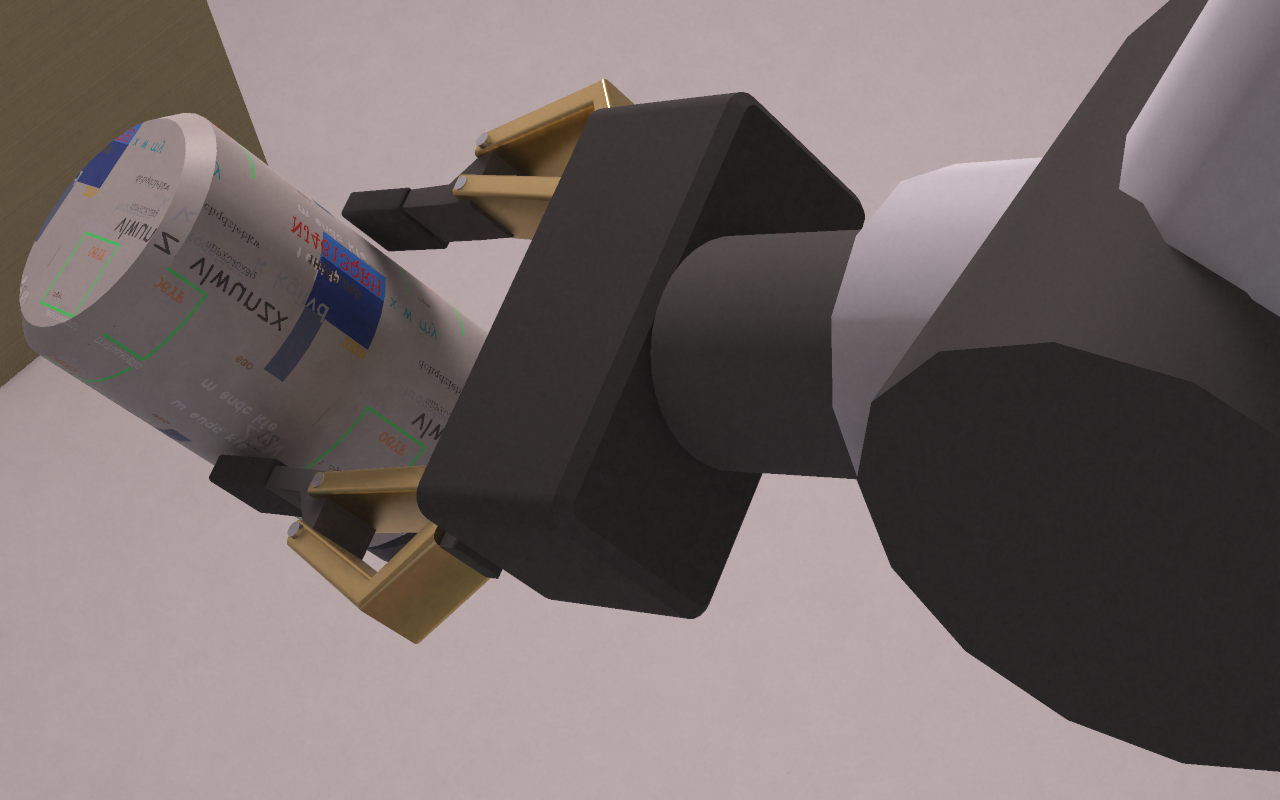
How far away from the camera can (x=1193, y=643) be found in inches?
15.17

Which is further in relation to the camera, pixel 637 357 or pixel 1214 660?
pixel 637 357

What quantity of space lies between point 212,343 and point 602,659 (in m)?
1.595

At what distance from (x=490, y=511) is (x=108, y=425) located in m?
2.125

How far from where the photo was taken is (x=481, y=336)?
26.51 inches

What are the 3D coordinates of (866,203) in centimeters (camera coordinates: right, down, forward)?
(27.3, -23.6, 259.1)

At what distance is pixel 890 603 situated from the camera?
215.6 cm

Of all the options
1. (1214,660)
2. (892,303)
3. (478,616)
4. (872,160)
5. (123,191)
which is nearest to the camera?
(1214,660)

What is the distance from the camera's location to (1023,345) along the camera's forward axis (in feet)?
1.166

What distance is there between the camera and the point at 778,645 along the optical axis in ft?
7.029

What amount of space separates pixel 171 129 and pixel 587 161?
0.456 ft

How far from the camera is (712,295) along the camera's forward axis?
48.4cm

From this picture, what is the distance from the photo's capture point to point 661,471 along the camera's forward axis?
50.2 centimetres

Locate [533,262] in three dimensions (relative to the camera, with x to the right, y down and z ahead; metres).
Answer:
(-0.027, -0.034, 0.538)

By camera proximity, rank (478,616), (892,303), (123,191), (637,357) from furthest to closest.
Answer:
(478,616) > (123,191) > (637,357) > (892,303)

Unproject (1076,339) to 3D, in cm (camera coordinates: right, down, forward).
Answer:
(7.1, -1.0, 35.0)

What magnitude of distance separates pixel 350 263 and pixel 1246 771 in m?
1.513

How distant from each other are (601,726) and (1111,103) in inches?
68.83

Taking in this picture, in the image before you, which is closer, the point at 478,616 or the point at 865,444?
the point at 865,444

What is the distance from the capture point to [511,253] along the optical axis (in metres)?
2.638

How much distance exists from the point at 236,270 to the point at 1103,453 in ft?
0.998

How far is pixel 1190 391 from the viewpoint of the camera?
34.1 centimetres
